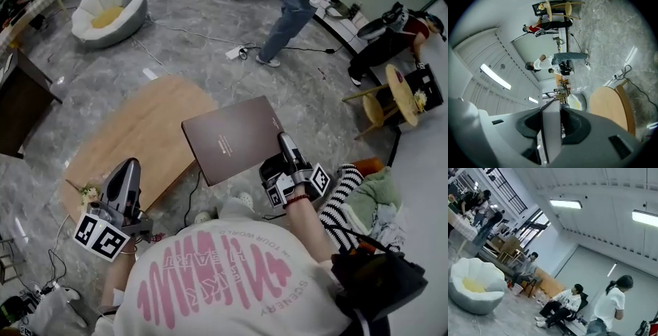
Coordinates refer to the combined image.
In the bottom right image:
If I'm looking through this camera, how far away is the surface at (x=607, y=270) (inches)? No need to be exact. Its depth is about 109 in.
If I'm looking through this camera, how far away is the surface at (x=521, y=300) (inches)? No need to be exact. Its depth is about 105 in.
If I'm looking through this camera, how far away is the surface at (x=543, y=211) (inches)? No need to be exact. Its depth is about 153 in.
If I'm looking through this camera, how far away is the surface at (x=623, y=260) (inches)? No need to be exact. Its depth is about 98 in.
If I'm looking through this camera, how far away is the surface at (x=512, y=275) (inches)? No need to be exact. Its depth is about 145 in.
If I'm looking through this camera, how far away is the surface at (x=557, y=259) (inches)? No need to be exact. Its depth is about 148 in.
